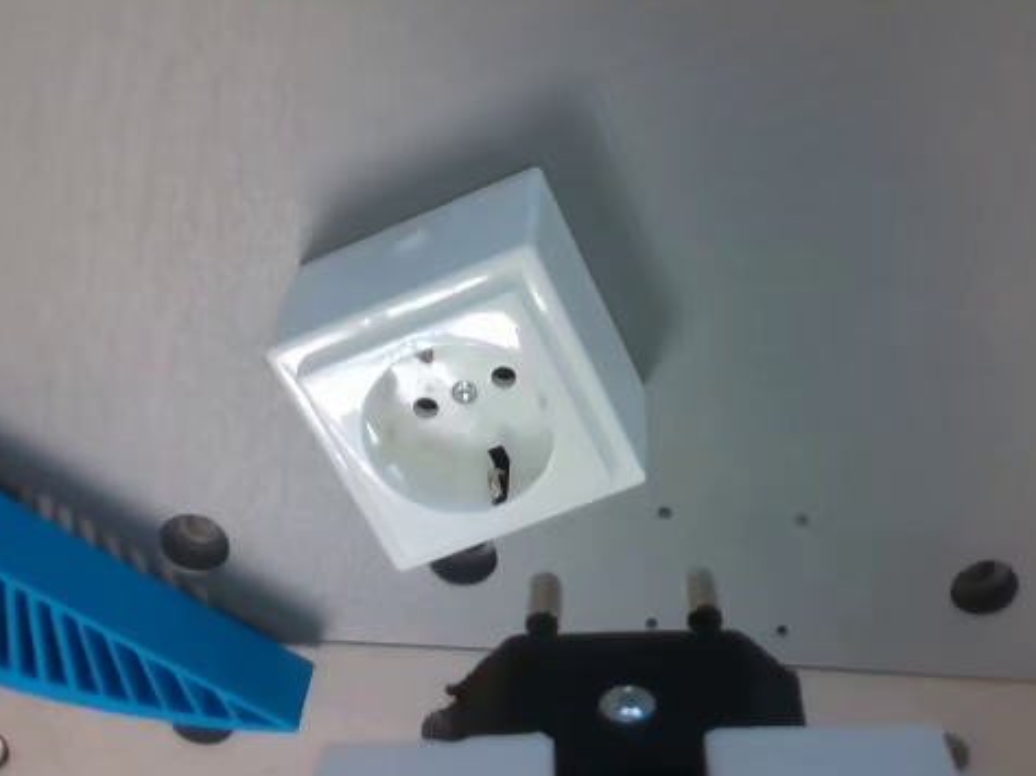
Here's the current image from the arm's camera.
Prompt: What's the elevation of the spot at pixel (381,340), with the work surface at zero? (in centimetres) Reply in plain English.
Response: Relative to the work surface, the height of the spot at pixel (381,340) is 4.9 centimeters.

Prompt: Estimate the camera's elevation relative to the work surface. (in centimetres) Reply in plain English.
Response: The camera is 28.8 centimeters above the work surface.

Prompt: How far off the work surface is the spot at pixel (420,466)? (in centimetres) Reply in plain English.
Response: Measured up from the work surface, the spot at pixel (420,466) is at 4.3 centimeters.

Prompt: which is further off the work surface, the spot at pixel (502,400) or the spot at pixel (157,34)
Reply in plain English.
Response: The one that's higher is the spot at pixel (502,400).

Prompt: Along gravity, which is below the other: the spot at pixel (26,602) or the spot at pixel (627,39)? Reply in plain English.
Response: The one that's lower is the spot at pixel (627,39).

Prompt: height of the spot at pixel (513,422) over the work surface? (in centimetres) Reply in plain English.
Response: Measured up from the work surface, the spot at pixel (513,422) is at 3.6 centimeters.

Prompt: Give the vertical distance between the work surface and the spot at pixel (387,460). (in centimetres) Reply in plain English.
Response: Relative to the work surface, the height of the spot at pixel (387,460) is 4.8 centimeters.

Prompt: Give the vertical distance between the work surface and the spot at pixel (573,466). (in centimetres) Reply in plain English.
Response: The spot at pixel (573,466) is 5.0 centimeters above the work surface.

